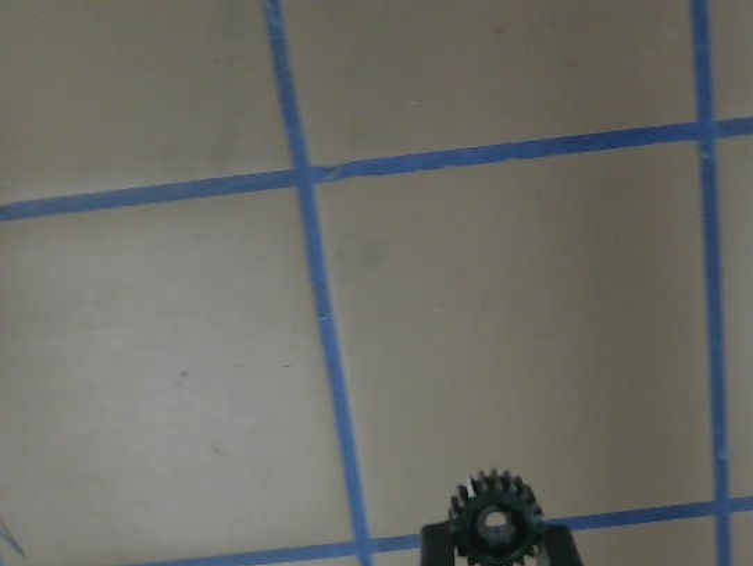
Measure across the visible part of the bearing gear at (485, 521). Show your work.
Actual size ≈ 2.2 cm
Edge pixels: (449, 521), (542, 521)
Size in the image = 542 − 449 = 93 px
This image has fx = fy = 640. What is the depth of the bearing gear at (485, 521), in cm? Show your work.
Depth = focal length × actual size / size in the image = 640 × 2.2 / 93 = 15.1 cm
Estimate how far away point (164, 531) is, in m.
0.42
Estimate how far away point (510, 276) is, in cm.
39.2
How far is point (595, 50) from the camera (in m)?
0.37
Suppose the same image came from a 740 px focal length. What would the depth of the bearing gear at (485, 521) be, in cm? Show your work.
Depth = focal length × actual size / size in the image = 740 × 2.2 / 93 = 17.5 cm
